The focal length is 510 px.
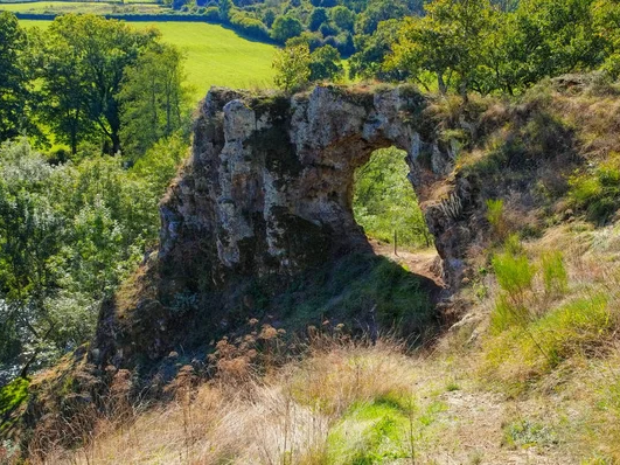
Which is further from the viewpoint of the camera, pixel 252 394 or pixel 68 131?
pixel 68 131

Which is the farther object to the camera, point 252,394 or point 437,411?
point 252,394

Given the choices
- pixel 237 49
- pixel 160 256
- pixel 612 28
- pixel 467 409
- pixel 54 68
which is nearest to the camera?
pixel 467 409

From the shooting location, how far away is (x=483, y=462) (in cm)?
433

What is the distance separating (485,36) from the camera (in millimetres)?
14462

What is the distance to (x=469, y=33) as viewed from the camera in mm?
14399

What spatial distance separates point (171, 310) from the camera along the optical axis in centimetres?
1730

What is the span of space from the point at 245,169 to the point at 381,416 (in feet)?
38.2

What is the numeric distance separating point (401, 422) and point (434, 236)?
726cm

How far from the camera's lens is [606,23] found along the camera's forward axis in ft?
48.3

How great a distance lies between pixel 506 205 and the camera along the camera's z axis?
1080 cm

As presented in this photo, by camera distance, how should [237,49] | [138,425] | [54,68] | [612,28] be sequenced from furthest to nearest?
[237,49], [54,68], [612,28], [138,425]

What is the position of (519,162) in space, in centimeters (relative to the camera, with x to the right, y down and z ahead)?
(483, -160, 1168)

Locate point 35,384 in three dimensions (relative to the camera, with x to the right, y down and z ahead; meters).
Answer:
(-10.03, 5.58, 18.80)

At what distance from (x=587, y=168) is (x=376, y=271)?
6058 mm

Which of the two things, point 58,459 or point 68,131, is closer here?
point 58,459

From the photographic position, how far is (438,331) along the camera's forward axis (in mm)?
10821

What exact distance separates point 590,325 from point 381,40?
49.0 metres

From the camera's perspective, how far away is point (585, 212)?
948 centimetres

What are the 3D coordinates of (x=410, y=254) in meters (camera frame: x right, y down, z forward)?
(3.27, 0.70, 16.51)

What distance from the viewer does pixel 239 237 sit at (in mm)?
16667

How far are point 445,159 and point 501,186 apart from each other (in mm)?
2074

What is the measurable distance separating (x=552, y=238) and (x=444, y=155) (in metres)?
4.54
